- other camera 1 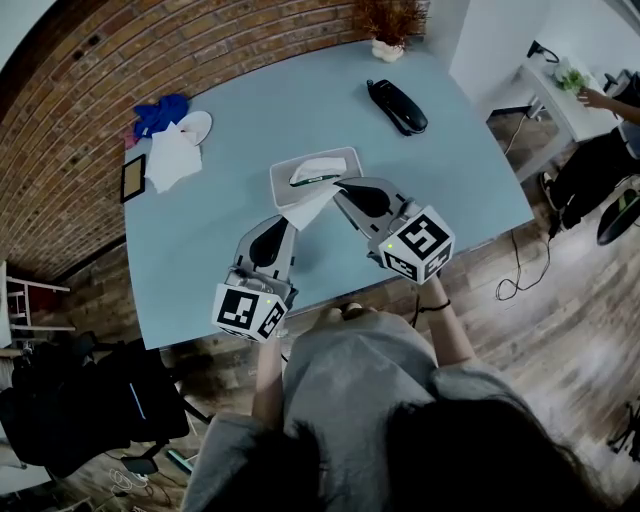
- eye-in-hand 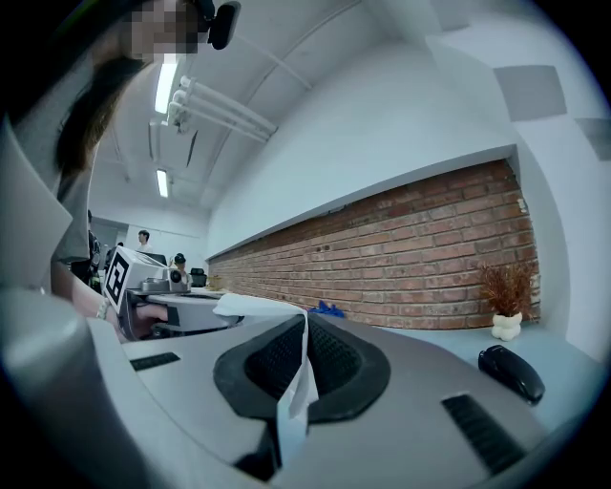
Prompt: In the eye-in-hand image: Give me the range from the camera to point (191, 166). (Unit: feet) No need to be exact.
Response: Point (191, 166) is at a depth of 8 ft.

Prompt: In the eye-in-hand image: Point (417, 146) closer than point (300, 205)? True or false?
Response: true

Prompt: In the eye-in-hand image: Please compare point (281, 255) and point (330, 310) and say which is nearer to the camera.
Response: When point (281, 255) and point (330, 310) are compared by distance to the camera, the closer is point (330, 310).

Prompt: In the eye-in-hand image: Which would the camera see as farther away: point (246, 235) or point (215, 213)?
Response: Of the two, point (246, 235) and point (215, 213), the farther is point (215, 213).

